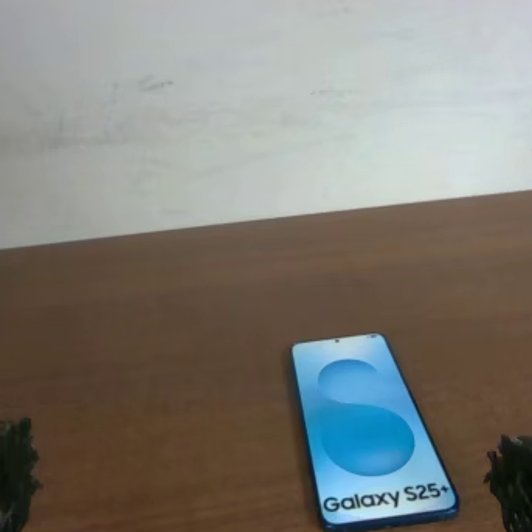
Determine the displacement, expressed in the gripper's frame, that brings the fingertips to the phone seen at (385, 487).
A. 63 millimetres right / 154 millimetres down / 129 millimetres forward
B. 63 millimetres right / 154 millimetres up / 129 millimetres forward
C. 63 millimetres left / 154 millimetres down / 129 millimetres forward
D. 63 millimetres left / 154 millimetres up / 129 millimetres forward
A.
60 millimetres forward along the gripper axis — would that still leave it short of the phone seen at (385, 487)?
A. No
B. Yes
B.
